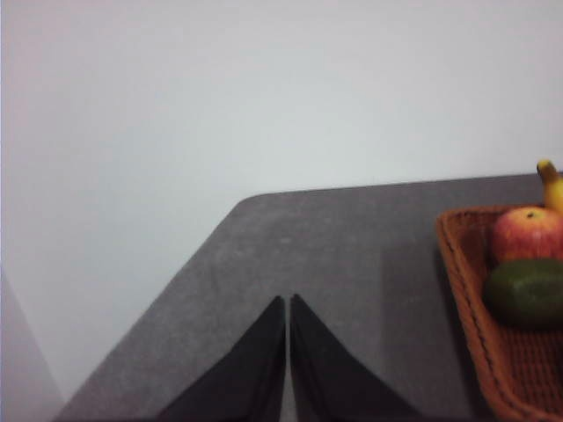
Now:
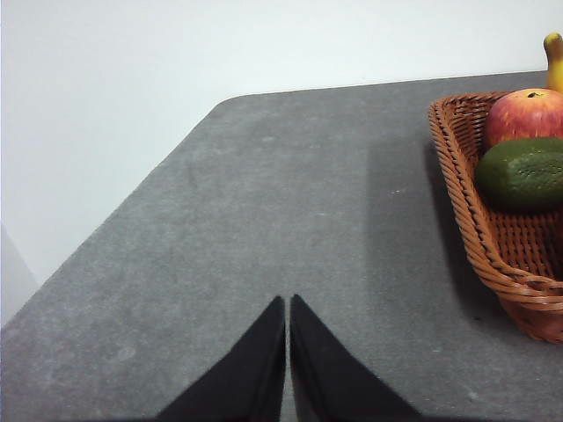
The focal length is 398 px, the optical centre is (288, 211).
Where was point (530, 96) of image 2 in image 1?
[528, 216]
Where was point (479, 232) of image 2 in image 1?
[489, 362]
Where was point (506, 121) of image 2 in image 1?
[509, 239]
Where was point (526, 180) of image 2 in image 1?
[531, 302]
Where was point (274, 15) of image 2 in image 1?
[290, 126]
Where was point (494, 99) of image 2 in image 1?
[497, 214]
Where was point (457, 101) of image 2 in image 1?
[462, 214]
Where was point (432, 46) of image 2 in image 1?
[435, 152]
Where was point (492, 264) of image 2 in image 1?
[503, 398]
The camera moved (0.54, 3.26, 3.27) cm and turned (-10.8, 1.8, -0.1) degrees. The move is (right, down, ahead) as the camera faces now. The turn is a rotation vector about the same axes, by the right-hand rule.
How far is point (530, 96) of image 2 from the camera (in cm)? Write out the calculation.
In image 1: (528, 216)
Lens distortion: small
With the camera's turn undone = (528, 216) rotated by (10.8, -1.8, 0.1) degrees = (515, 141)
Parallax in y = 141 - 96 = 45 px
Pixels from centre = 141 - 211 = -70 px
Depth = (focal length * move down - pixels from centre * move ahead) / parallax = (398 * 3.26 - (-70) * 3.27) / 45 = (1297.48 - (-228.9)) / 45 = 1526.38 / 45 = 33.9 cm
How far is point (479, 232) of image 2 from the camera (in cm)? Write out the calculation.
In image 1: (489, 362)
Lens distortion: small
With the camera's turn undone = (489, 362) rotated by (10.8, -1.8, 0.1) degrees = (464, 280)
Parallax in y = 280 - 232 = 48 px
Pixels from centre = 280 - 211 = 69 px
Depth = (focal length * move down - pixels from centre * move ahead) / parallax = (398 * 3.26 - 69 * 3.27) / 48 = (1297.48 - 225.63) / 48 = 1071.85 / 48 = 22.3 cm
